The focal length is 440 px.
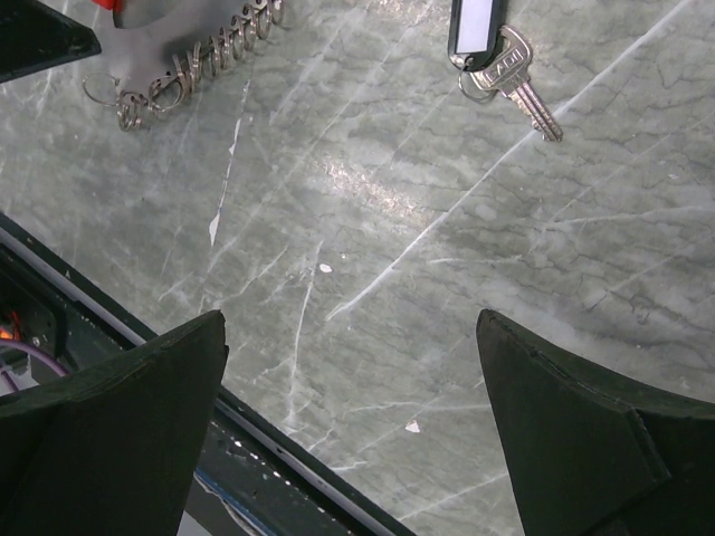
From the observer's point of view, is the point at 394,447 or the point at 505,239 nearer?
the point at 505,239

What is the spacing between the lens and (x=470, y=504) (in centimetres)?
25.4

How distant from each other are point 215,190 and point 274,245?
5.5 centimetres

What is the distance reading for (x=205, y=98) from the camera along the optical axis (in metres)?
0.266

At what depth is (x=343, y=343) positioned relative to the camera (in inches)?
10.47

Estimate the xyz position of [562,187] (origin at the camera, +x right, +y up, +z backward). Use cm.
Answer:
(8.5, 3.4, -18.9)

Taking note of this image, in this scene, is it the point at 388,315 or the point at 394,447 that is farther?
the point at 394,447

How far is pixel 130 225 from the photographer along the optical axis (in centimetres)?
33.1

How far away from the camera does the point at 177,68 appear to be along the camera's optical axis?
0.270 m

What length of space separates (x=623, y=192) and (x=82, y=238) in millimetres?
391

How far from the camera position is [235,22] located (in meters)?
0.242

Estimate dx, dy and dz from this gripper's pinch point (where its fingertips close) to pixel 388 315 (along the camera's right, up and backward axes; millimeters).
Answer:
(18, -9, -97)

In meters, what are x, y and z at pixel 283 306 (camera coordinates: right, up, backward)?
(-0.053, -0.026, -0.281)

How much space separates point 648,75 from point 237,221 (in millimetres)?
226

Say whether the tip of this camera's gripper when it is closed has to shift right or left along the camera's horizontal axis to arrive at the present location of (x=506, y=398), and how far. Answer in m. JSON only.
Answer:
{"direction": "right", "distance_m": 0.044}

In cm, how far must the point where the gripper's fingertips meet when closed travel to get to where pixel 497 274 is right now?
9.4

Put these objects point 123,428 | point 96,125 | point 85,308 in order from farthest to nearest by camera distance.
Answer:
point 85,308
point 96,125
point 123,428

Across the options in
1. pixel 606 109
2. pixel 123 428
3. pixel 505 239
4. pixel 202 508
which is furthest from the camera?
pixel 202 508

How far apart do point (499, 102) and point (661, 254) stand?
9.3cm

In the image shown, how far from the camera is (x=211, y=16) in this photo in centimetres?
24.8

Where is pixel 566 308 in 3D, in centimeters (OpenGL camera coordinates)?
(9.3, -2.0, -20.1)

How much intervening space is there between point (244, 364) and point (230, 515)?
5.68 inches

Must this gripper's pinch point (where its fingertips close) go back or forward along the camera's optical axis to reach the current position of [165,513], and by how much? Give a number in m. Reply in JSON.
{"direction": "back", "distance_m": 0.044}

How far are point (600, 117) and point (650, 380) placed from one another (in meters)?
0.116

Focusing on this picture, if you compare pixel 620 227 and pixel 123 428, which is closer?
pixel 123 428

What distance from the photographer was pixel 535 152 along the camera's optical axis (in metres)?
0.191

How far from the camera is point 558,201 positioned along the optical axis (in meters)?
0.192
